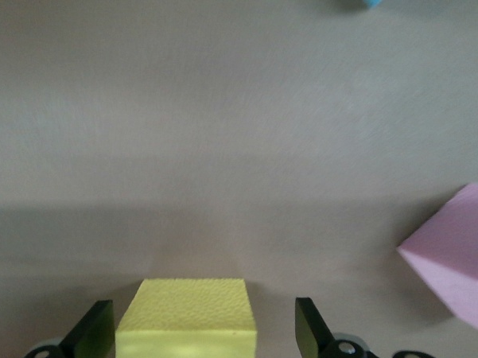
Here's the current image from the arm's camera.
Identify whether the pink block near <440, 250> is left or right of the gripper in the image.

right

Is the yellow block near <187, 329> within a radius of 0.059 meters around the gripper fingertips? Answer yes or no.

Yes.

